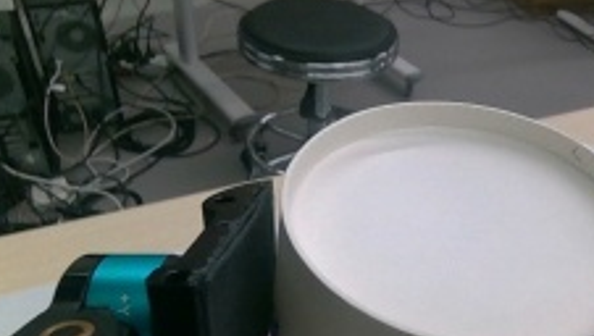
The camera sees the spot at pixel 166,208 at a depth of 0.4 m.
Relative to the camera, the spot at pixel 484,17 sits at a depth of 2.4 m.
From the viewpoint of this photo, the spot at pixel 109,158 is 1.5 m away.
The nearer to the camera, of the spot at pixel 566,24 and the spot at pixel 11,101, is the spot at pixel 11,101.
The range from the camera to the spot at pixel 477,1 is 2.6 m.
